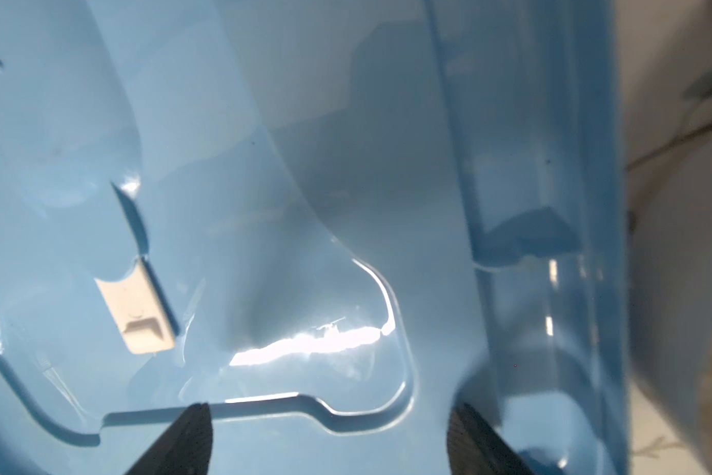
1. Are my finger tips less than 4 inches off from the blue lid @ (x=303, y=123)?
yes
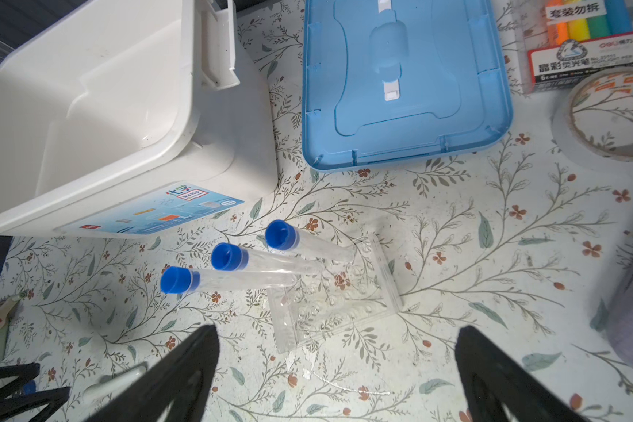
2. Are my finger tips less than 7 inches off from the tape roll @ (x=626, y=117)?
no
